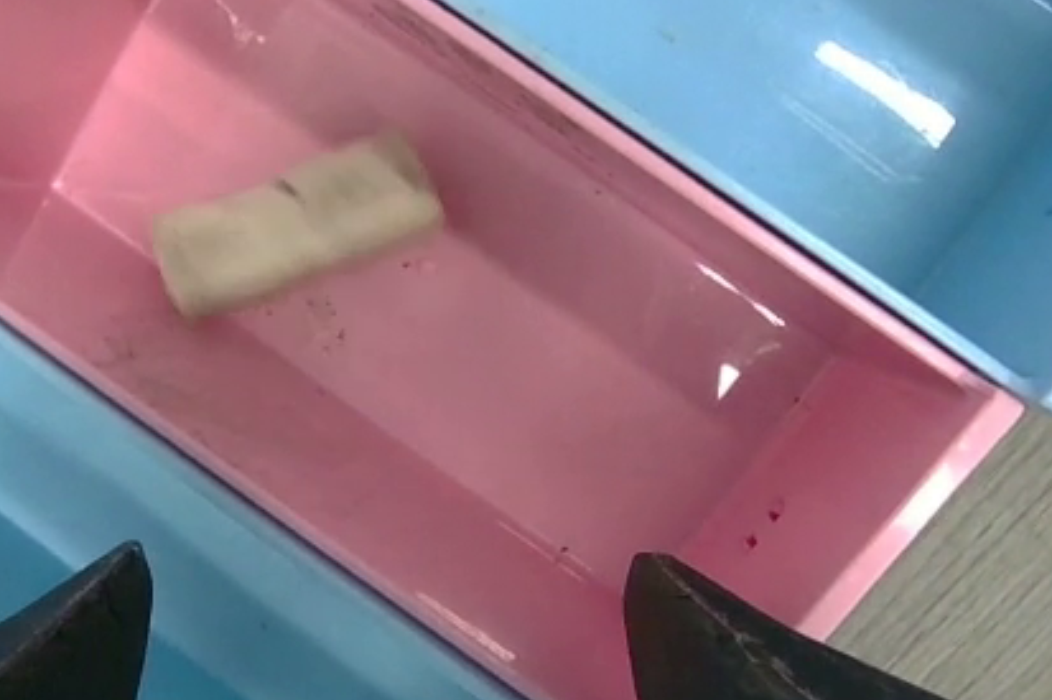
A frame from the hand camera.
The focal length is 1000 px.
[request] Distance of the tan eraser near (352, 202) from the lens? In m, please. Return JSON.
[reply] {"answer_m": 0.198}
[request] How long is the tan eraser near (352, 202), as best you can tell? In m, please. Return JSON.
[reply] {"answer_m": 0.056}
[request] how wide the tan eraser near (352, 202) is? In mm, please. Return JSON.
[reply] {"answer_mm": 19}
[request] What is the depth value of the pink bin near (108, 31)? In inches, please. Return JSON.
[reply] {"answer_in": 8.0}
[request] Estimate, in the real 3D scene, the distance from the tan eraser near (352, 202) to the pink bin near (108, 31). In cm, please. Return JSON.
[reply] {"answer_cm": 6.2}
